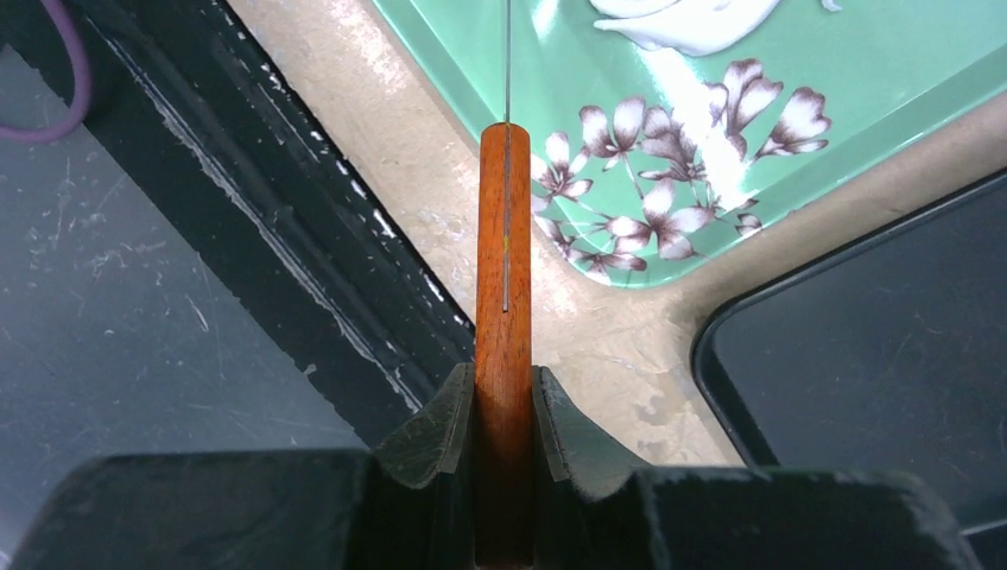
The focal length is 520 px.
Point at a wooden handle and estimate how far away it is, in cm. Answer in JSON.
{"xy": [505, 416], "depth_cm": 11.8}
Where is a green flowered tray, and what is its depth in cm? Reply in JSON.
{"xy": [704, 109], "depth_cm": 23.9}
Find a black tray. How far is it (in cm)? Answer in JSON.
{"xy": [850, 359], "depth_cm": 28.0}
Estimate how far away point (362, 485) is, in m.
0.035
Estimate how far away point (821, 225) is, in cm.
25.6
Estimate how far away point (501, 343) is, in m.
0.124
